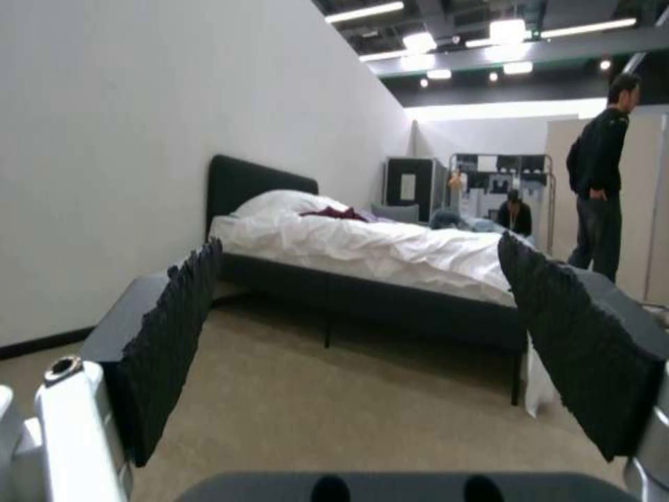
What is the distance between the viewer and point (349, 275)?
1.860 meters

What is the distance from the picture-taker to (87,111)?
65.40 inches

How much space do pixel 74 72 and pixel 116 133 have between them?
26.2 cm

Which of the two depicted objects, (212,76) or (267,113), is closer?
(212,76)

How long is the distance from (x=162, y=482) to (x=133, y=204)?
135.6 centimetres

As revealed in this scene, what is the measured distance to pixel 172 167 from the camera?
209.8cm

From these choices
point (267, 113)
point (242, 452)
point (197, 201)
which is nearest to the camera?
point (242, 452)

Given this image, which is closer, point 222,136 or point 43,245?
point 43,245

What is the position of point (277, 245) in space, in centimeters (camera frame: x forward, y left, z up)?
(206.0, 35.9, -0.1)

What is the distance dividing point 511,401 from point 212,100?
2.226m

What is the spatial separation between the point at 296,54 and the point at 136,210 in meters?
1.889

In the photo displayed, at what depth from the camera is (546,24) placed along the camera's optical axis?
6.704m

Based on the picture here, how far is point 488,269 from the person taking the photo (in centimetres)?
152.9

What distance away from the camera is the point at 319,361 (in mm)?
1750

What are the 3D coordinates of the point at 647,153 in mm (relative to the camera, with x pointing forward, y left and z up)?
(4560, -4156, 916)

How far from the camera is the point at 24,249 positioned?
148.2 centimetres

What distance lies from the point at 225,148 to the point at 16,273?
1316mm

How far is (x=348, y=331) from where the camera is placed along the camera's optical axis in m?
2.220

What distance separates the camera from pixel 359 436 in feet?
3.865

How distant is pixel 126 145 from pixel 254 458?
4.913 ft

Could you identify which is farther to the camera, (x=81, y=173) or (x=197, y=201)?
(x=197, y=201)

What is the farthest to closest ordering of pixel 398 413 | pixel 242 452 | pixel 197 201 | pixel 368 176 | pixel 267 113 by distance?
pixel 368 176 > pixel 267 113 > pixel 197 201 > pixel 398 413 > pixel 242 452

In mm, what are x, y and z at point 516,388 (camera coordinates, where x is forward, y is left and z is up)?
(1473, -785, -470)
